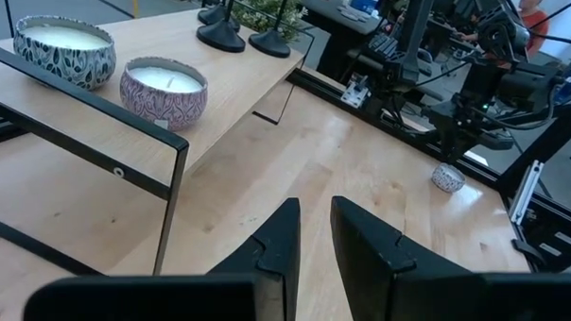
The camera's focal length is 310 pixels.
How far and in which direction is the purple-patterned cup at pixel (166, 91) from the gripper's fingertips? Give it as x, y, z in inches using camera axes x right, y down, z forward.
-3.5, -2.4, 3.7
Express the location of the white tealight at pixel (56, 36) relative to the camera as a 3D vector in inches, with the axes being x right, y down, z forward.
-6.5, -3.4, 8.7
